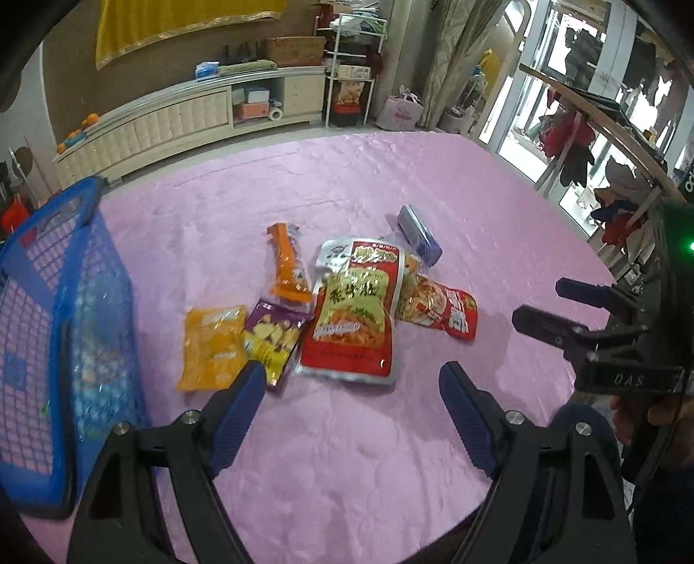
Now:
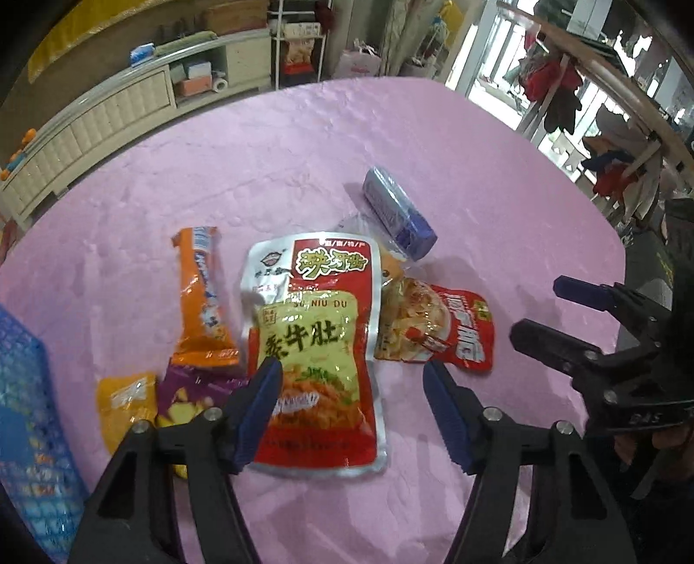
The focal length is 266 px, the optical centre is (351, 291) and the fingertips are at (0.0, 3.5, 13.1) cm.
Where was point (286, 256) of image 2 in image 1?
[347, 248]
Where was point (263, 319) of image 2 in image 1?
[330, 280]
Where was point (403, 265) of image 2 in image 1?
[418, 264]
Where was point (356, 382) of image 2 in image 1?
[383, 321]
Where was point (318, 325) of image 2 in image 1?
[364, 285]
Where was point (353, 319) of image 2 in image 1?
[385, 287]
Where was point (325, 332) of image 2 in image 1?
[368, 290]
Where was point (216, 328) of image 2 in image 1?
[301, 279]
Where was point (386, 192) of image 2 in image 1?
[413, 221]
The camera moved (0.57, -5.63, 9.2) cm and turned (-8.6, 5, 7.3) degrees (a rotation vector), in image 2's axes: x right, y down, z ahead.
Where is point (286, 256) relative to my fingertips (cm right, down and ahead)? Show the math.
Same point in image 1: (347, 248)
Lens distortion: small
Corrected for the turn = (347, 248) rotated by (8.6, -5, -7.3) degrees = (315, 208)
Disparity in y = 208 - 256 = -48 px
Pixels from centre = 208 - 291 = -83 px
Depth = (focal length * move down - pixels from centre * move ahead) / disparity = (266 * (-5.63) - (-83) * 9.2) / (-48) = (-1497.58 - (-763.6)) / (-48) = -733.98 / (-48) = 15.3 cm
Right of the camera ≈ -3.9 cm
Down from the camera ≈ -2.1 cm
Offset = (right, down, depth) - fingertips = (-3.9, -2.1, 15.3) - (0.0, 3.5, 13.1) = (-3.9, -5.6, 2.2) cm
Between the fingers? no
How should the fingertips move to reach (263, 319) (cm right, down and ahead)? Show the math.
Same point in image 1: (330, 280)
Lens distortion: small
Corrected for the turn = (330, 280) rotated by (8.6, -5, -7.3) degrees = (302, 244)
Disparity in y = 244 - 319 = -75 px
Pixels from centre = 244 - 291 = -47 px
Depth = (focal length * move down - pixels from centre * move ahead) / disparity = (266 * (-5.63) - (-47) * 9.2) / (-75) = (-1497.58 - (-432.4)) / (-75) = -1065.18 / (-75) = 14.2 cm
Right of the camera ≈ -4.9 cm
Down from the camera ≈ 1.6 cm
Offset = (right, down, depth) - fingertips = (-4.9, 1.6, 14.2) - (0.0, 3.5, 13.1) = (-4.9, -1.9, 1.1) cm
Between the fingers? no
